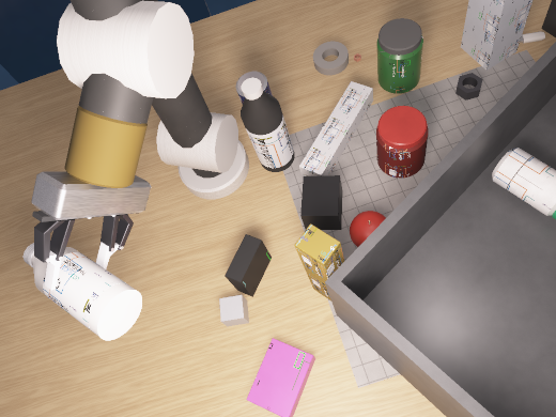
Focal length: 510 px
what is distance of the box at <281, 379> to the camera
Answer:
It's 729 mm away.
How far off is the block at <234, 310> from whoever took this picture?
Answer:
Somewhere near 776 mm.
How far off is the jar at <537, 184> from whoever took this picture?
Answer:
Somewhere near 745 mm.
Guess how far the surface at <267, 103> is from the lens.
Answer:
765 mm from the camera.
Give me the depth of the surface at <359, 228>.
Answer:
The surface at <359, 228> sits about 773 mm away.
